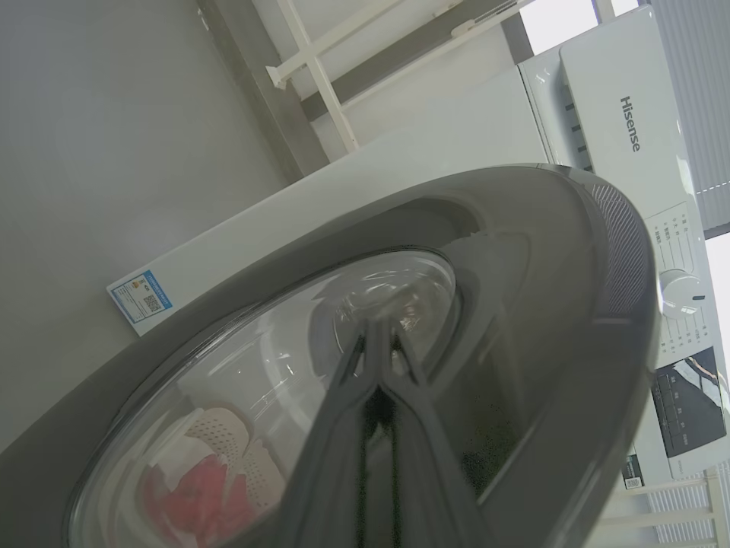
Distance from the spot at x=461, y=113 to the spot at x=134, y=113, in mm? 772 millimeters
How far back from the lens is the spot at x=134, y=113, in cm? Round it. 82 centimeters
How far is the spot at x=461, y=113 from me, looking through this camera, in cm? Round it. 36 centimeters
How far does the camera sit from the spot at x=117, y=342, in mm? 655 millimeters
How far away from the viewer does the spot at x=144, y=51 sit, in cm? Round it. 88 centimeters
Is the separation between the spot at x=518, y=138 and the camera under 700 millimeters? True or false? true
